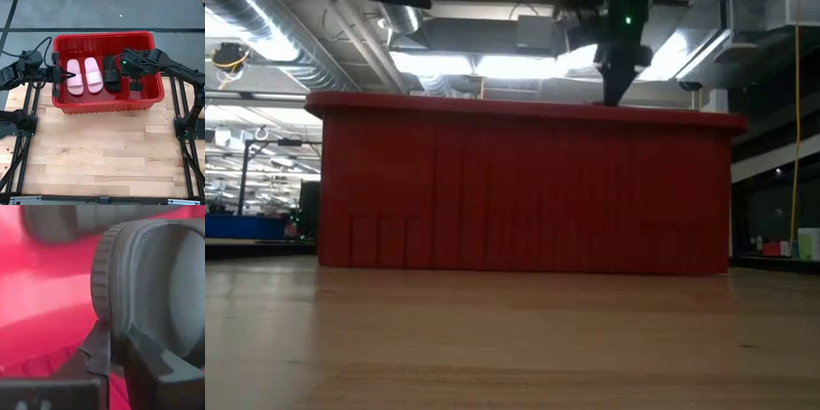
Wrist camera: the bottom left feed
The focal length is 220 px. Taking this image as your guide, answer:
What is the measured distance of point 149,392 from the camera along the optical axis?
6.4cm

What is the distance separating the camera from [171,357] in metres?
0.073

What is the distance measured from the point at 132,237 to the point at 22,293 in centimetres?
24.9

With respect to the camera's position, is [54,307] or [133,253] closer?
[133,253]

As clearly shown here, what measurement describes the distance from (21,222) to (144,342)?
10.86 inches

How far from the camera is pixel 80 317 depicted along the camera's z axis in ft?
1.194

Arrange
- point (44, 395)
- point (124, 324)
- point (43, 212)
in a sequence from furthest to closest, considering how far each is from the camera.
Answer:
point (43, 212) → point (124, 324) → point (44, 395)

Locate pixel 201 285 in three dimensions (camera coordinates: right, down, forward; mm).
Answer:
(63, -14, 145)

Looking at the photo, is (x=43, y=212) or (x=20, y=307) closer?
(x=43, y=212)

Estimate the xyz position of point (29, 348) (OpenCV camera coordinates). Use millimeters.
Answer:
(-112, 62, 341)

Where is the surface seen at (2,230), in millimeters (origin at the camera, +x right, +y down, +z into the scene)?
(-133, -102, 287)

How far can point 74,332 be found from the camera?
365 mm

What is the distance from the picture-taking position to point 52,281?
1.093 feet

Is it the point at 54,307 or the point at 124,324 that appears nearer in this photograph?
the point at 124,324

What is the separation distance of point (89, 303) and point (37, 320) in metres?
0.086

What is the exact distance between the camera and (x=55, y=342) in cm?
35.6

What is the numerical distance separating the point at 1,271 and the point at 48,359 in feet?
0.471

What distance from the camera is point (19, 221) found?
0.292 metres

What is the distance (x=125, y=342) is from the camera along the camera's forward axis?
0.089 meters

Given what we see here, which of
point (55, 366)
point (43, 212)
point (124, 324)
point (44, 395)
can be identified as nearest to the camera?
point (44, 395)

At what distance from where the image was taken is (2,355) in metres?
0.326

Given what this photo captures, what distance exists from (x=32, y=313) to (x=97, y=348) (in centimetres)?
27.4

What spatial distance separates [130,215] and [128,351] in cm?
24.0
